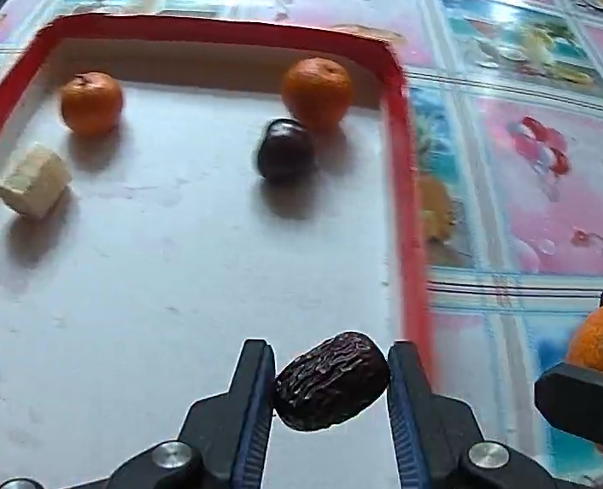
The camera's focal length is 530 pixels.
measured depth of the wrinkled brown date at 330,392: 0.115 meters
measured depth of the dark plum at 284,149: 0.230 meters
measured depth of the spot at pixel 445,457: 0.081 meters
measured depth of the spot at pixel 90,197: 0.230 meters
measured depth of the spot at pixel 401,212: 0.224 meters
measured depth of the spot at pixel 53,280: 0.204 meters
